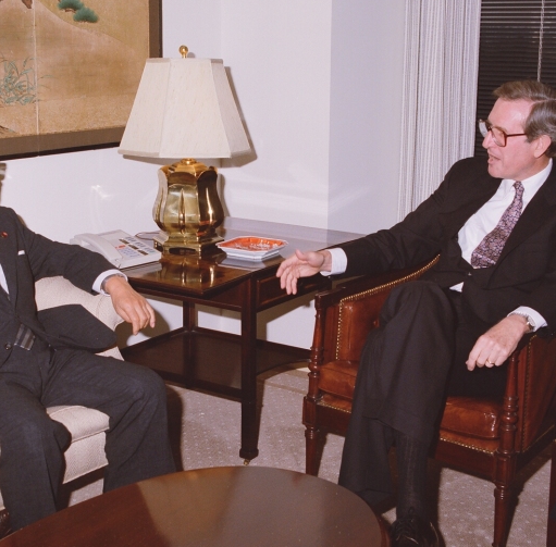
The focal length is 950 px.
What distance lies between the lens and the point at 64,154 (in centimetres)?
364

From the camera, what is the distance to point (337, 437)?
11.9ft

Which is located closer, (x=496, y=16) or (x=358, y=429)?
(x=358, y=429)

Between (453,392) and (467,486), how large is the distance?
22.0 inches

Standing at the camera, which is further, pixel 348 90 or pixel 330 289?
pixel 348 90

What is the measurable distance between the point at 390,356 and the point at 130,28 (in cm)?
186

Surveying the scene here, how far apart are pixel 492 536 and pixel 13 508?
1.41 meters

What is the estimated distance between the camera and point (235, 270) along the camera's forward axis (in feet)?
10.9

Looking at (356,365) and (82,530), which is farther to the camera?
(356,365)

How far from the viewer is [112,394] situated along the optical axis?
2.77 m

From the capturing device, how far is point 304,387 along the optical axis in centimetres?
409

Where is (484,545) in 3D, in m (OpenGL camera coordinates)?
(0.61, -0.80, -2.85)

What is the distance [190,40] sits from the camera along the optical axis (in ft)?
13.4

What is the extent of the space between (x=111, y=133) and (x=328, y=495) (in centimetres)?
206

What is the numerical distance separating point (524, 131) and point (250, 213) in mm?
1612

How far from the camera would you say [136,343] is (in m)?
4.08

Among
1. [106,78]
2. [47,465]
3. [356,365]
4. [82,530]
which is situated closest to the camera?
[82,530]

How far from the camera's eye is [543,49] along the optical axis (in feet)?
12.7

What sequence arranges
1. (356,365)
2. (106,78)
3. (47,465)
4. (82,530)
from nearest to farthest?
(82,530)
(47,465)
(356,365)
(106,78)

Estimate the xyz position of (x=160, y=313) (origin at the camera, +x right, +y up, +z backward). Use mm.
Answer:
(-520, -177, -4172)

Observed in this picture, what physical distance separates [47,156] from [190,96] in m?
0.64

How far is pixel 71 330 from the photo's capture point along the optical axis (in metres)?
2.94

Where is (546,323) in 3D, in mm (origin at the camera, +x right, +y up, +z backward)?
(760, -141, -2735)
